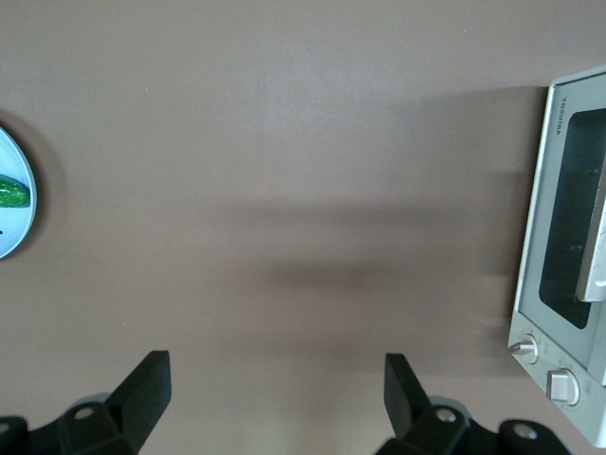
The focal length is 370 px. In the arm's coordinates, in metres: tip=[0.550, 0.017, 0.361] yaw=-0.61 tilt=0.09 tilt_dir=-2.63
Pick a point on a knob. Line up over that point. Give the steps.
Knob: pixel (562, 384)
Where the gripper would land: (311, 212)
Gap right in the picture: about 0.270 m
Gap up in the picture: about -0.161 m
Picture right, in the arm's axes = (cos(yaw), sin(yaw)) = (cos(-0.61), sin(-0.61)) = (0.820, -0.573)
Picture up, in the arm's axes = (-sin(yaw), cos(yaw)) = (0.573, 0.820)
Move = gap right * picture right + gap up * picture up = 0.270 * (0.820, -0.573) + (-0.161) * (0.573, 0.820) = (0.129, -0.287) m
Target = tip + move = (0.550, 0.017) + (0.129, -0.287) = (0.679, -0.270) m
Length of the move = sqrt(0.129^2 + (-0.287)^2) = 0.315 m
Lined up before moving (within 0.02 m)? 0.315 >= 0.02, so no
